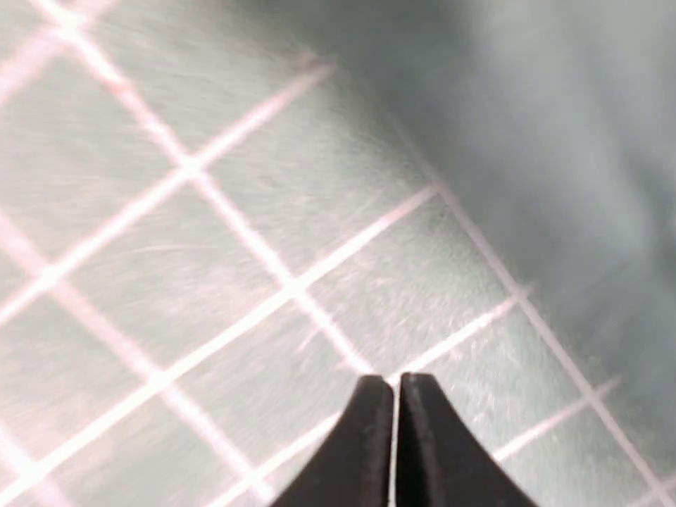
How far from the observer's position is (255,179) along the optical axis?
0.15 metres

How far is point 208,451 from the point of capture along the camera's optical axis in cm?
18.3

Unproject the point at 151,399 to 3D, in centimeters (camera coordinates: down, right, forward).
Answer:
(4.0, -5.1, 17.7)

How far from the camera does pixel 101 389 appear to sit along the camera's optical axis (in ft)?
0.58

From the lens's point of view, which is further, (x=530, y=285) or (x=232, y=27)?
(x=530, y=285)

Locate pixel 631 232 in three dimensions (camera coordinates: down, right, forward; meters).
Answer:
(-0.005, 0.076, 0.159)

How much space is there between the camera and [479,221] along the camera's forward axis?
15.9 cm

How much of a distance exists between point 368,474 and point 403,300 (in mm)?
89

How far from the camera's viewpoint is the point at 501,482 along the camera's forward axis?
0.255 ft

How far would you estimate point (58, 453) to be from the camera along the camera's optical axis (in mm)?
184

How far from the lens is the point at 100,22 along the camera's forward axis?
143mm

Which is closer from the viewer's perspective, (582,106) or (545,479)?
(582,106)

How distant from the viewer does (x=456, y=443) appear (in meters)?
0.09

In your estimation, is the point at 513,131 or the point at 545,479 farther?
the point at 545,479

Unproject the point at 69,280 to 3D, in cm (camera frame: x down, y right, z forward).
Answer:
(0.7, -6.7, 16.6)

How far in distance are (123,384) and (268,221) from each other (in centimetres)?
6.1

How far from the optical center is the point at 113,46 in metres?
0.14

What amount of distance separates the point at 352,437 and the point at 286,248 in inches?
3.08

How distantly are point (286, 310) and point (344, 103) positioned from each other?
0.06 m

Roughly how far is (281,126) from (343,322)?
54 millimetres

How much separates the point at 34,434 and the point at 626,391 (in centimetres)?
16.5
